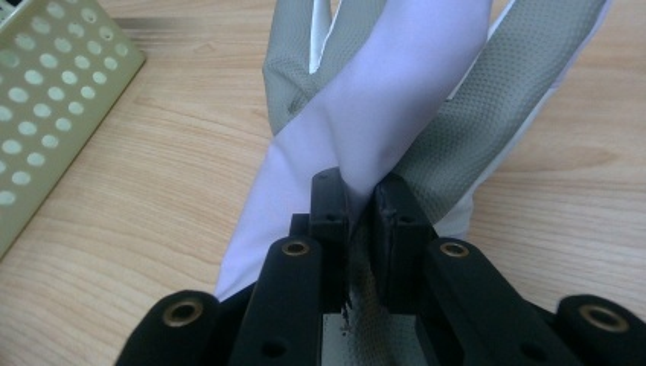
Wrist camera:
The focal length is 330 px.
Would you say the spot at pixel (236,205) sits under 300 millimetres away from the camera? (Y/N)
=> Y
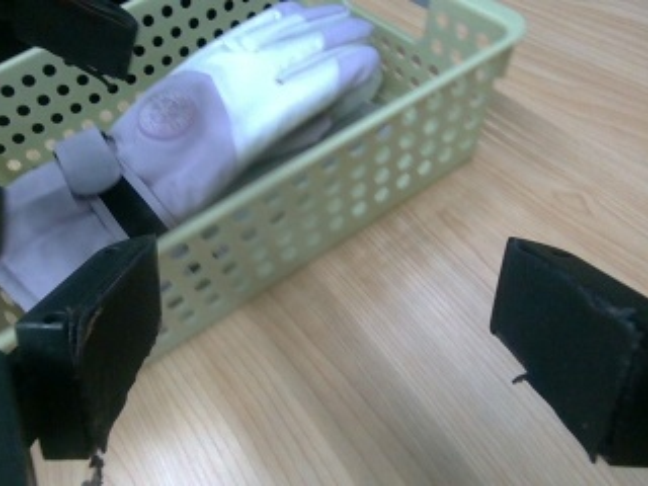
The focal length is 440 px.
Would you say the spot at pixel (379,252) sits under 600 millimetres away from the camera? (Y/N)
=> Y
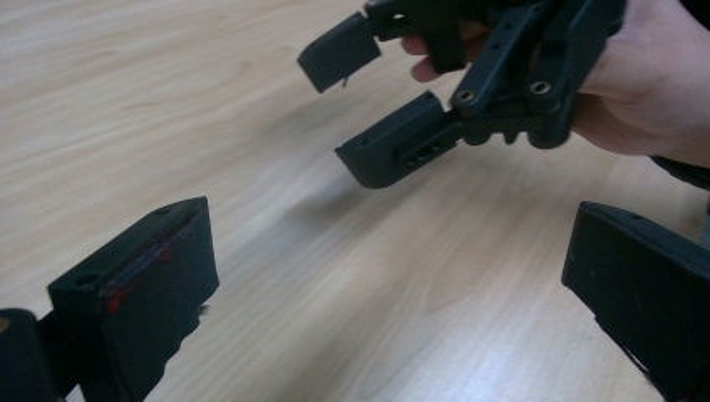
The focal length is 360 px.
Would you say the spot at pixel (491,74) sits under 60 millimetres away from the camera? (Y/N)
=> N
